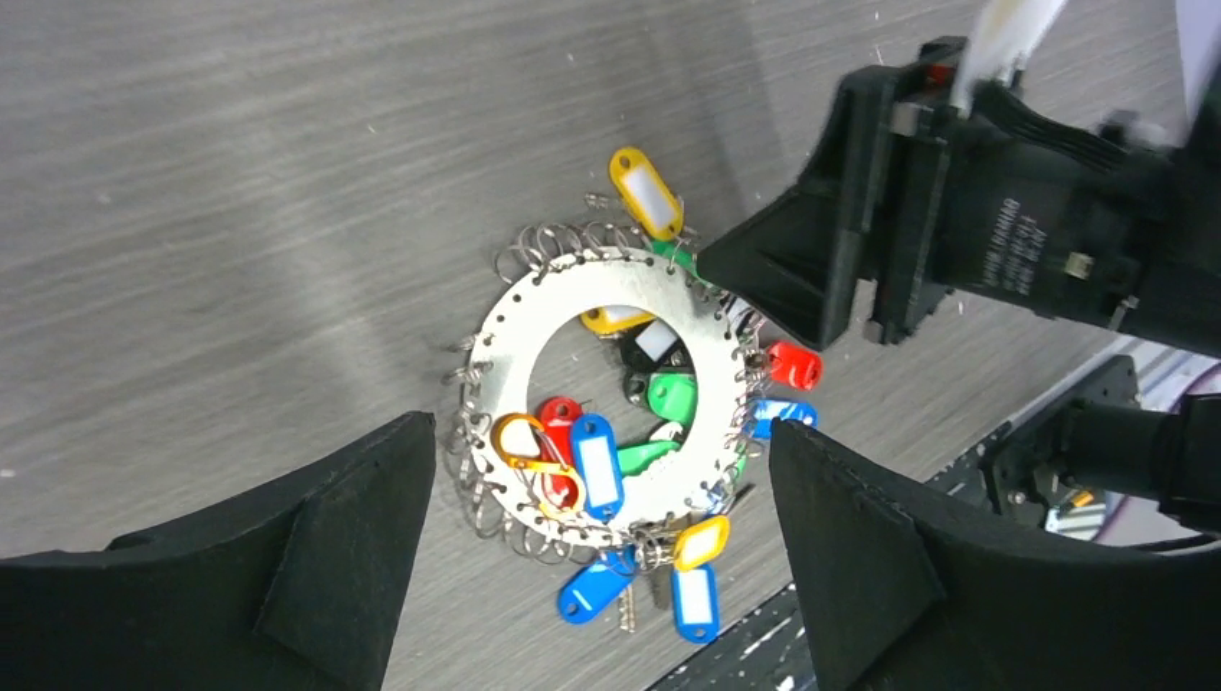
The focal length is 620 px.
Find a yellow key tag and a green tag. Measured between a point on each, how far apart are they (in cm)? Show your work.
Yellow key tag: pixel (650, 202), depth ≈ 29.6 cm
Green tag: pixel (638, 454), depth ≈ 29.9 cm
Offset in the image plane ≈ 12.0 cm
Depth offset = 29.9 - 29.6 = 0.3 cm
Total distance = sqrt(offset in the image plane^2 + depth offset^2) = sqrt(12.0^2 + 0.3^2) = 12.0 cm
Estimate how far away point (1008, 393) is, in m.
0.447
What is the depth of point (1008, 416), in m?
0.449
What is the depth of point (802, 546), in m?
0.122
